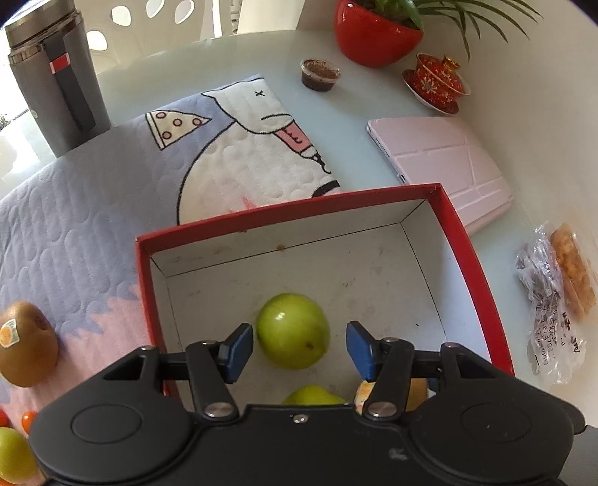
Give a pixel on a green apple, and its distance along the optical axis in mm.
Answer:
[293,330], 158 mm

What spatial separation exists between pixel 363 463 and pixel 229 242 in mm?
150

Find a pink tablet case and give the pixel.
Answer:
(452, 164)

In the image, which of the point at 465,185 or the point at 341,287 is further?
the point at 465,185

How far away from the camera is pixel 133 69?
10.91 inches

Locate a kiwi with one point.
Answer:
(26, 343)

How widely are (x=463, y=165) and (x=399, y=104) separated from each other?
0.141 meters

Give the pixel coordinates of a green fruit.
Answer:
(13, 460)

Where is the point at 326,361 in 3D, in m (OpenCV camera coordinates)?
(0.020, 0.074, 0.195)

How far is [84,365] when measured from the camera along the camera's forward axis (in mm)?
149

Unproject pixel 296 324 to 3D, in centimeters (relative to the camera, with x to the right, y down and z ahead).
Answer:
(-0.2, 3.7, 16.0)

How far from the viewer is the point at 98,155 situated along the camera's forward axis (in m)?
0.193

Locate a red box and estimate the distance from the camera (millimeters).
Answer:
(467, 239), 184 millimeters

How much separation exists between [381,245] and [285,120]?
0.148 m

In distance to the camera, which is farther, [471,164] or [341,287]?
[471,164]

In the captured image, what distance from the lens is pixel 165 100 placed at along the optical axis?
267 mm

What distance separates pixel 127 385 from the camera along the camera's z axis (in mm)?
61

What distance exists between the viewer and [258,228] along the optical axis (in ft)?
0.553

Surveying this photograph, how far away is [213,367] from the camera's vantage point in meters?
0.082

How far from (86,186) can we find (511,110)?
60.2cm

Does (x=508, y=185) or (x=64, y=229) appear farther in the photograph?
(x=508, y=185)

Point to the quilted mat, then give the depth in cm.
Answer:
(75, 209), 17.8 cm

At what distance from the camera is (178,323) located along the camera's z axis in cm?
17.9
